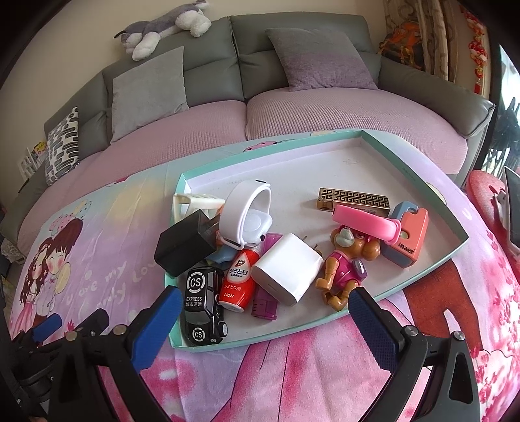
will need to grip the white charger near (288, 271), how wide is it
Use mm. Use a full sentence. The real width of the white charger near (288, 271) is roughly 41 millimeters.
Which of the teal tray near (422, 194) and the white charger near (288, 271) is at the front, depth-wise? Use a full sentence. Between the teal tray near (422, 194) and the white charger near (288, 271), the one more in the foreground is the white charger.
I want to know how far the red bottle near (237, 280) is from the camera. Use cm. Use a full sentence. The camera sees the red bottle near (237, 280) at a depth of 15.6 centimeters.
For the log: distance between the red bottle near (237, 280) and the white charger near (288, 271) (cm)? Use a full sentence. The red bottle near (237, 280) and the white charger near (288, 271) sit about 4.3 centimeters from each other.
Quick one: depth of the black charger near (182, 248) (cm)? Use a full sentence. The depth of the black charger near (182, 248) is 15.4 centimeters.
